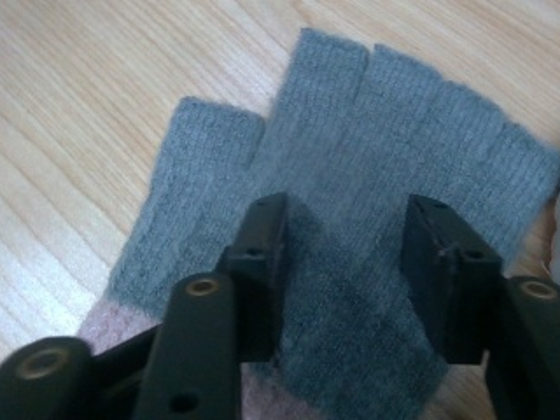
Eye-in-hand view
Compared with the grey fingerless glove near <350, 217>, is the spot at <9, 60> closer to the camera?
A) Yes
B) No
B
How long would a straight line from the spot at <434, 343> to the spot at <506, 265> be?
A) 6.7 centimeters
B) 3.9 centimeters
B
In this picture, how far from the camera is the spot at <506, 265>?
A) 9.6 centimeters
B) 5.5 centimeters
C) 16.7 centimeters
A
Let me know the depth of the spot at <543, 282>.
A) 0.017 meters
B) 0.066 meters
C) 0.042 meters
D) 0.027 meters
B
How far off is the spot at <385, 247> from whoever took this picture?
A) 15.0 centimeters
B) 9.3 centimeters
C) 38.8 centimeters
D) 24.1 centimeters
B
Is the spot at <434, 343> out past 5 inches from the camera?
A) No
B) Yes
A
